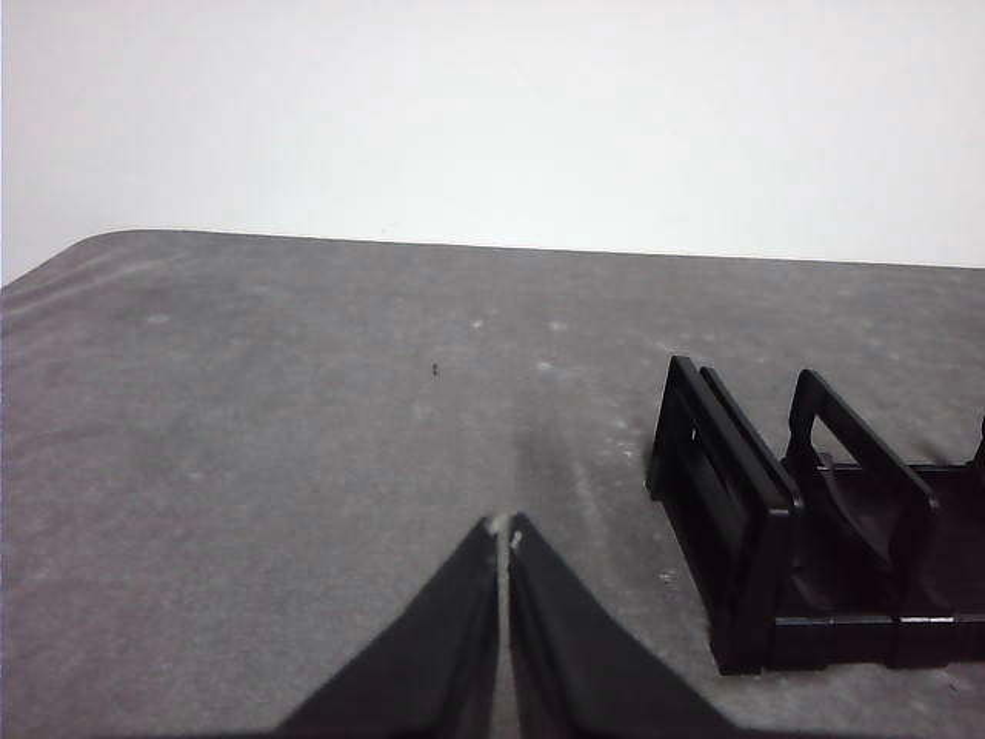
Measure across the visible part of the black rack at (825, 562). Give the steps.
Real size ≈ 13.2 cm
Edge pixels: (816, 373), (816, 667)
Size in pixels = 667 - 373 = 294 px
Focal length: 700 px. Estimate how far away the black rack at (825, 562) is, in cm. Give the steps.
Distance from the camera = focal length · real size / size in pixels = 700 · 13.2 / 294 = 31.4 cm
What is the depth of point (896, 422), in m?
0.454
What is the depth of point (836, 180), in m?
0.691
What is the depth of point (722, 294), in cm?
64.3
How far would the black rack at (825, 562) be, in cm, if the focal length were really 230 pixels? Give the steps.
Distance from the camera = focal length · real size / size in pixels = 230 · 13.2 / 294 = 10.3 cm
